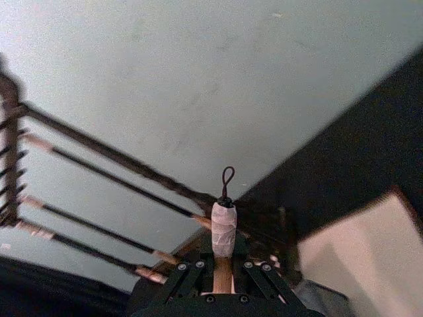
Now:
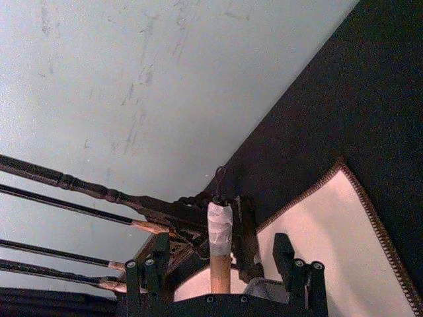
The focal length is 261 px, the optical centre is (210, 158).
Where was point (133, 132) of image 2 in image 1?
[187, 135]
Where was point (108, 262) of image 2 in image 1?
[152, 250]
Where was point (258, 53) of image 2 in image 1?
[318, 80]
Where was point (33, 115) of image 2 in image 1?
[102, 108]
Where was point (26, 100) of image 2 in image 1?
[101, 94]
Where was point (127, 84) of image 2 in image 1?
[193, 92]
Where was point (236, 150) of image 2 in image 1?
[279, 165]
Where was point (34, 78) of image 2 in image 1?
[113, 77]
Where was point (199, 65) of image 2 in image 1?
[262, 83]
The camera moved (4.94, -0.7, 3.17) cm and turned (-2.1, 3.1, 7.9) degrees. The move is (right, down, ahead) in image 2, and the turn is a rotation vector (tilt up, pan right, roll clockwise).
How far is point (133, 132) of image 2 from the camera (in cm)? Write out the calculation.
In image 1: (187, 135)
Lens distortion: small
Corrected for the turn = (187, 135) rotated by (2.1, -3.1, -7.9) degrees = (169, 130)
Disparity in x = 169 - 133 = 36 px
Pixels from centre = 169 - 210 = -41 px
Depth = (focal length * move right - pixels from centre * move ahead) / disparity = (261 * 4.94 - (-41) * 3.17) / 36 = (1289.34 - (-129.97)) / 36 = 1419.31 / 36 = 39.4 cm
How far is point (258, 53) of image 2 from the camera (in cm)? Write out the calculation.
In image 1: (318, 80)
Lens distortion: small
Corrected for the turn = (318, 80) rotated by (2.1, -3.1, -7.9) degrees = (291, 58)
Disparity in x = 291 - 258 = 33 px
Pixels from centre = 291 - 210 = 81 px
Depth = (focal length * move right - pixels from centre * move ahead) / disparity = (261 * 4.94 - 81 * 3.17) / 33 = (1289.34 - 256.77) / 33 = 1032.57 / 33 = 31.3 cm
